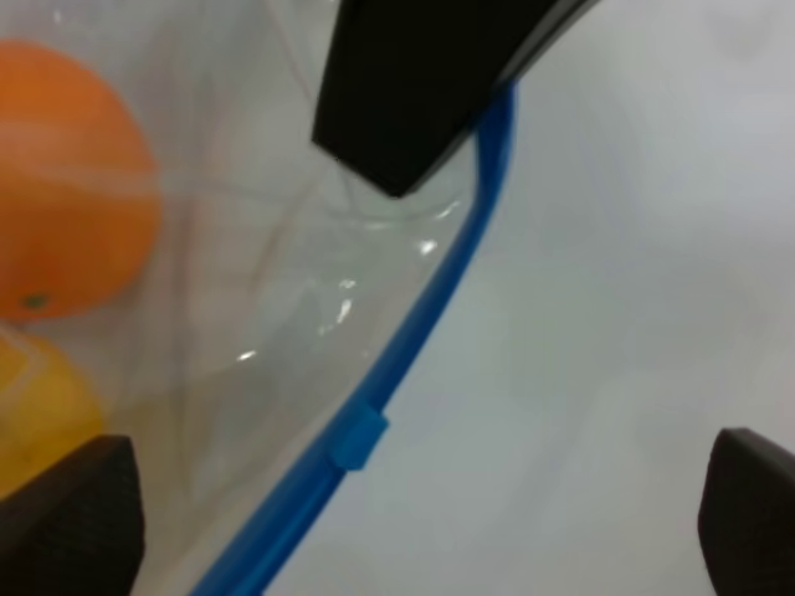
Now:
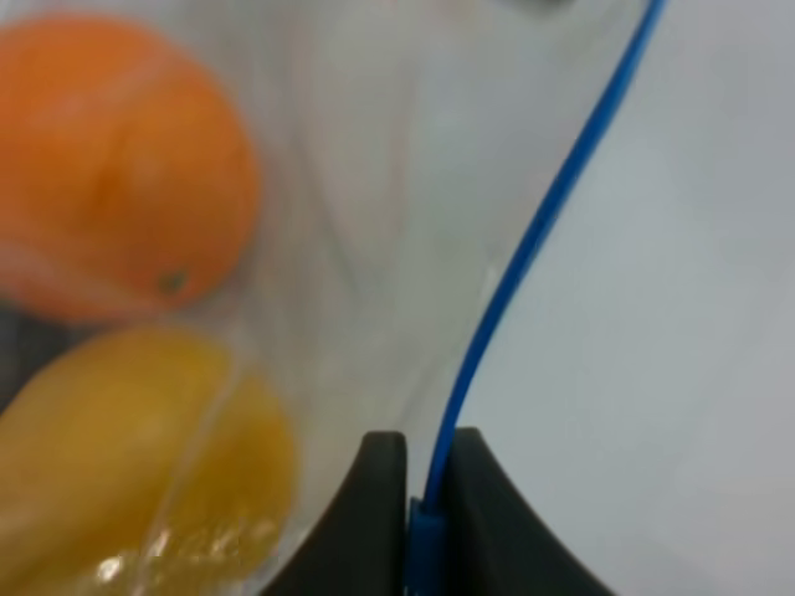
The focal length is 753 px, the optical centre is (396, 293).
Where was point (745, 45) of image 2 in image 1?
[590, 199]
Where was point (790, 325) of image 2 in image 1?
[592, 431]
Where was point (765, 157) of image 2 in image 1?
[592, 291]
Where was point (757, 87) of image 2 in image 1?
[594, 235]
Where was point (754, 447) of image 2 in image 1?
[549, 529]
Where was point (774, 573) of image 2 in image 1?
out of view
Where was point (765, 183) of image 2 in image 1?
[589, 312]
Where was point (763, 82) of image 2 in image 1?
[599, 232]
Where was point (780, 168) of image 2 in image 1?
[602, 302]
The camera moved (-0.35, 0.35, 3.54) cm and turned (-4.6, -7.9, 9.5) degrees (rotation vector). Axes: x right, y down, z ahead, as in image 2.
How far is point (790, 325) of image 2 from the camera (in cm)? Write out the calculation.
In image 1: (592, 431)
Lens distortion: small
With the camera's turn undone = (592, 431) rotated by (4.6, 7.9, -9.5) degrees = (721, 330)
Disparity in x = 721 − 790 = -69 px
Pixels from centre = 721 − 396 = 325 px
Depth = (focal length × move right − pixels from centre × move ahead) / disparity = (753 × (-0.35) − 325 × 3.54) / (-69) = (-263.55 − 1150.5) / (-69) = -1414.05 / (-69) = 20.5 cm
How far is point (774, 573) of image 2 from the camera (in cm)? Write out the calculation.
In image 1: out of view, so can't triangulate
Depth by eye ≈ 20.8 cm
